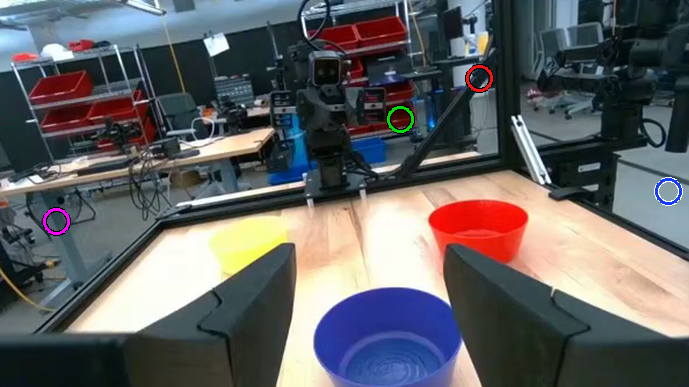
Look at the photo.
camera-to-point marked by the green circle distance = 4.4 meters
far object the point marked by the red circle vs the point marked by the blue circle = the point marked by the blue circle
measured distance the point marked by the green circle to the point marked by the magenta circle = 3.4 meters
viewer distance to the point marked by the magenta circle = 2.5 meters
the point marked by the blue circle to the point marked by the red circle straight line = 2.9 meters
